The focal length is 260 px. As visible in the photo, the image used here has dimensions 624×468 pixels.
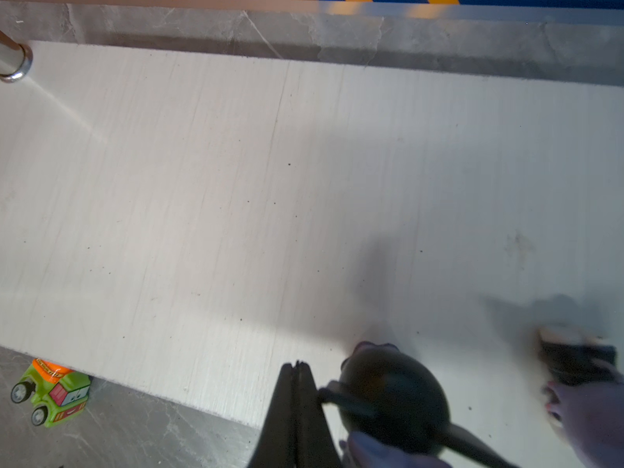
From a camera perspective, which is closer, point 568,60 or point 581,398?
point 581,398

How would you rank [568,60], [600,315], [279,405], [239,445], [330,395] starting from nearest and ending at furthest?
[279,405] → [330,395] → [600,315] → [239,445] → [568,60]

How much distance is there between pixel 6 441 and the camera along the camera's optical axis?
0.204 m

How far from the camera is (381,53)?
0.767 feet

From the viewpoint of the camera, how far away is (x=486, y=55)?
0.745 ft

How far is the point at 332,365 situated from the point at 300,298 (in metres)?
0.035

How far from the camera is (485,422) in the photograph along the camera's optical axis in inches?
5.08

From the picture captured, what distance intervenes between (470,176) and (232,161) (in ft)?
0.442

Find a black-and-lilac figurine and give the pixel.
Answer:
(394, 399)

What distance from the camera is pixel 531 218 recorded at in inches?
5.56

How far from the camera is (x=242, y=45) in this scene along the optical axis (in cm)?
24.5

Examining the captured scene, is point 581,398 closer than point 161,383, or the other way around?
point 581,398

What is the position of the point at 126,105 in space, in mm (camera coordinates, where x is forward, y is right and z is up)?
(168, -127, 82)

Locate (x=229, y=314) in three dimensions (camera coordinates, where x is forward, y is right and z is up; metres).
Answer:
(0.143, -0.046, -0.042)

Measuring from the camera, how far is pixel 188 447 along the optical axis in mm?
196

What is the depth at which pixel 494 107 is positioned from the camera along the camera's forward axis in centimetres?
15.1

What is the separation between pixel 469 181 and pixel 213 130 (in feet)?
0.498

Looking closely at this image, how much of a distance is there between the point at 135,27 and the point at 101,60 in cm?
12.3
